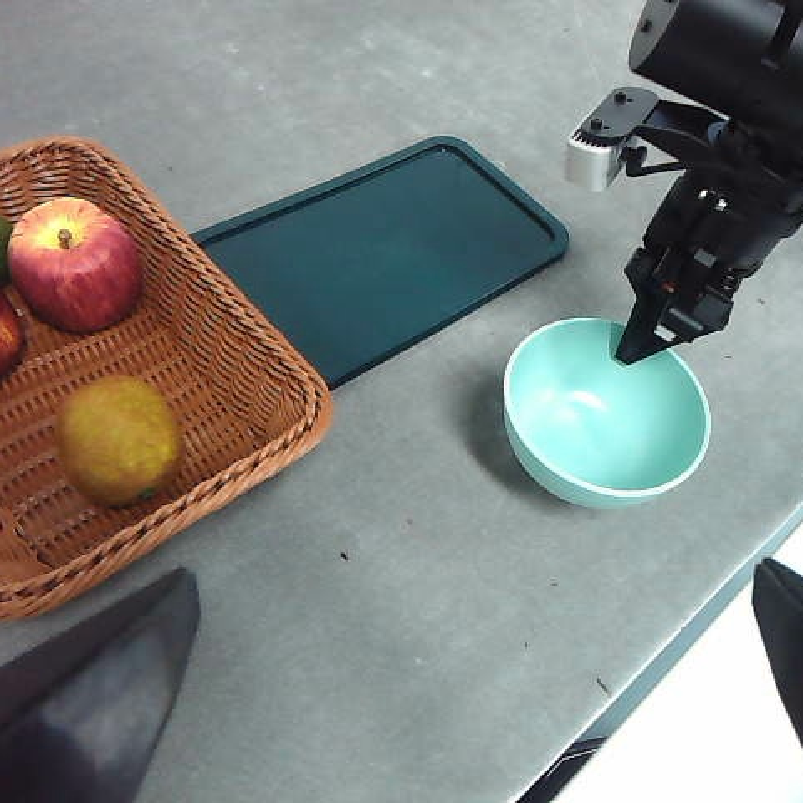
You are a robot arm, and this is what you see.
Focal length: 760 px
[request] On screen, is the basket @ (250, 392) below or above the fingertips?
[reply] above
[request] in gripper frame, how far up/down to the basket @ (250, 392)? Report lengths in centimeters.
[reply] 8.0 centimeters down
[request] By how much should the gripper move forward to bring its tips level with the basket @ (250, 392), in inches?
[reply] ~12.4 inches
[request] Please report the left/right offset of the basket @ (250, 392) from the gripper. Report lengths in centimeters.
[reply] 13.6 centimeters left
